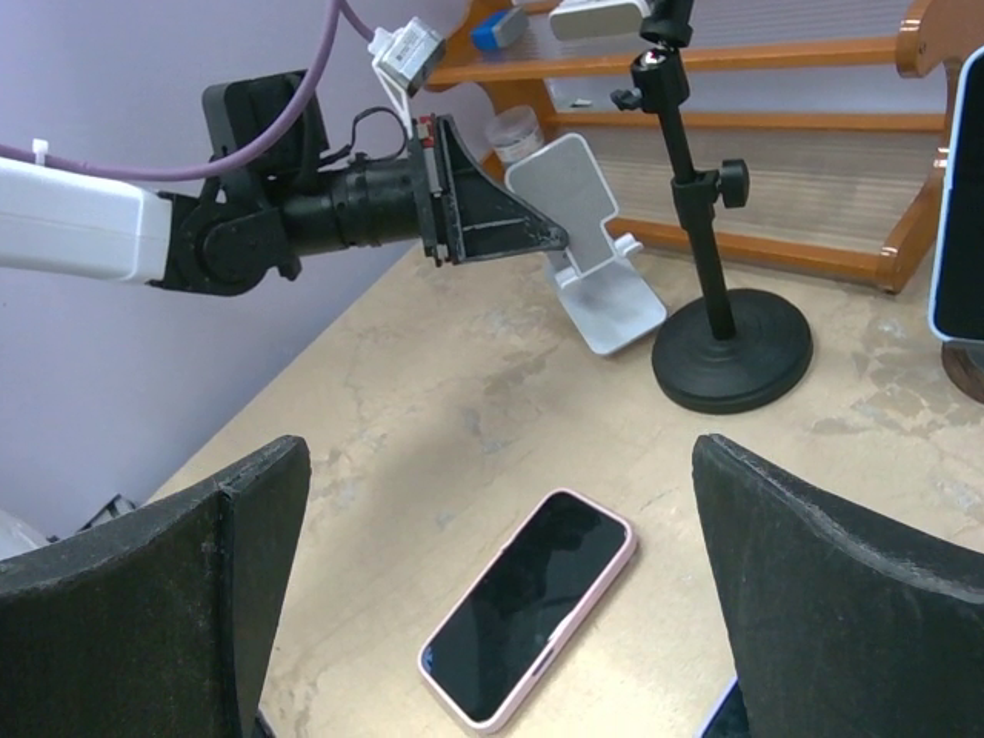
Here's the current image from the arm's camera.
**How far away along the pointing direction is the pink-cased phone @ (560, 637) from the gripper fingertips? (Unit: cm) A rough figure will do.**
It's 4 centimetres.

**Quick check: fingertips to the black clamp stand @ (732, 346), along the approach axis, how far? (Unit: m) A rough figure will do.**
0.23 metres or so.

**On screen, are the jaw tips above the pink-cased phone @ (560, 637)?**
Yes.

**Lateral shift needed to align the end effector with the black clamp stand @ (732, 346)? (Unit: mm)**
159 millimetres to the right.

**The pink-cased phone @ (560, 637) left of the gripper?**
no

